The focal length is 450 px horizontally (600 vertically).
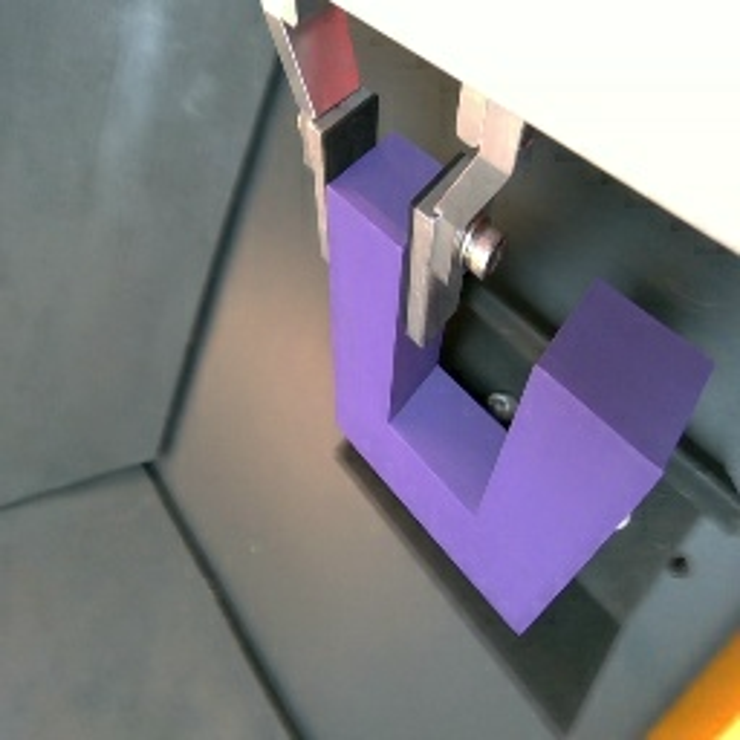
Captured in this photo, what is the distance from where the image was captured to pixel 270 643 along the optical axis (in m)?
0.290

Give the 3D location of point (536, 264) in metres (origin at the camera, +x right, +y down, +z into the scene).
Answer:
(0.075, -0.034, 0.192)

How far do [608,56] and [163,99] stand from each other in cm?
26.9

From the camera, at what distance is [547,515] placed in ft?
0.408

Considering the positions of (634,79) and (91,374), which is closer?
(634,79)

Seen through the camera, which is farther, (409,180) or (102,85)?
(102,85)

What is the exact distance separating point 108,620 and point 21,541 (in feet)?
0.306

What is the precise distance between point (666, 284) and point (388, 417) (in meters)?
0.110

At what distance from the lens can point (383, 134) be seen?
0.233 metres

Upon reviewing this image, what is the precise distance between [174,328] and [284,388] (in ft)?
0.309

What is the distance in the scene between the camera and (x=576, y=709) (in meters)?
0.158

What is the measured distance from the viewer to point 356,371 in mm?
171

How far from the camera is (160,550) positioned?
327 mm

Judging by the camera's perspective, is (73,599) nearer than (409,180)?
No

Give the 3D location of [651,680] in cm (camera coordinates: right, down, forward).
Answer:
(11.2, 9.0, 17.3)

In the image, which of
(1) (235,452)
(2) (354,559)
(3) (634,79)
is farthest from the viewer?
(1) (235,452)

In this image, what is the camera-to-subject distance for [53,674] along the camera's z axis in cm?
29.5

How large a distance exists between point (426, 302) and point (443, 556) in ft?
0.307

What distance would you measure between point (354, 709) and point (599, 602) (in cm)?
14.6

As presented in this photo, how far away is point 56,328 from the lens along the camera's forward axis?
305mm

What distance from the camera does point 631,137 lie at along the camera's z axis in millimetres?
64

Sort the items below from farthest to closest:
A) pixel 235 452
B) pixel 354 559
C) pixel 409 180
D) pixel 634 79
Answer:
pixel 235 452
pixel 354 559
pixel 409 180
pixel 634 79

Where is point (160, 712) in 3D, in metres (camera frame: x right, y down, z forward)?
(-0.127, 0.162, 0.281)
